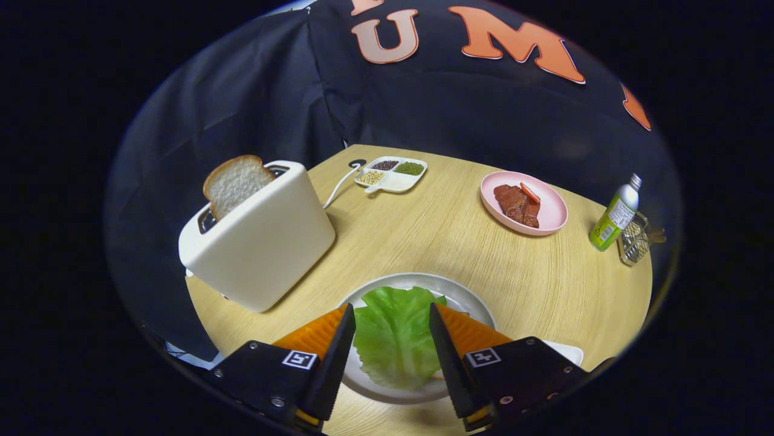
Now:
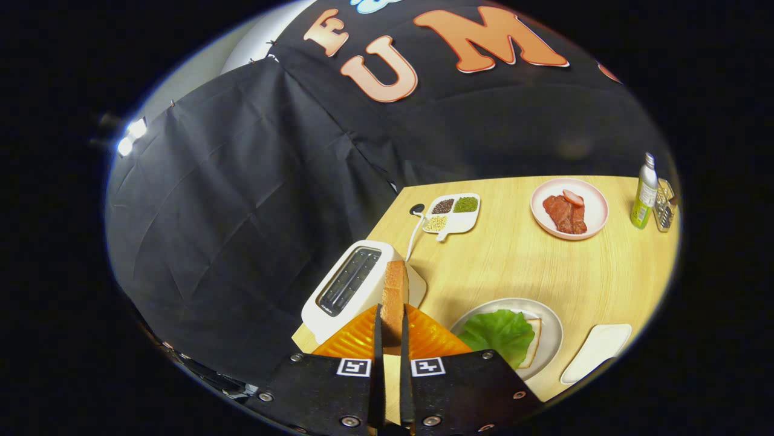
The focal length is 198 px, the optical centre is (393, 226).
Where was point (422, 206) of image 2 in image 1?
[364, 161]
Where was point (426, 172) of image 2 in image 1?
[383, 138]
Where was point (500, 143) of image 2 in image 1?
[471, 127]
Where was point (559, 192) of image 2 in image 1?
[515, 183]
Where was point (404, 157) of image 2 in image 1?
[367, 120]
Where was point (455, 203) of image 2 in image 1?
[398, 165]
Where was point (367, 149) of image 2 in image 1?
[335, 101]
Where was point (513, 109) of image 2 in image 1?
[499, 99]
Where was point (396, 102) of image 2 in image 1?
[384, 65]
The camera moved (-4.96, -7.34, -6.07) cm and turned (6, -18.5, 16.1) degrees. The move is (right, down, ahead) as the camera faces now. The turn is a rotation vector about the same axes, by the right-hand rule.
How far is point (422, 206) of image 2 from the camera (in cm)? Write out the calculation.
Match in image 1: (364, 161)
Lens distortion: too large to triangulate
Estimated depth ≈ 65.9 cm
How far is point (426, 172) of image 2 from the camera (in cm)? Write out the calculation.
Match in image 1: (383, 138)
Lens distortion: too large to triangulate
Estimated depth ≈ 91.1 cm
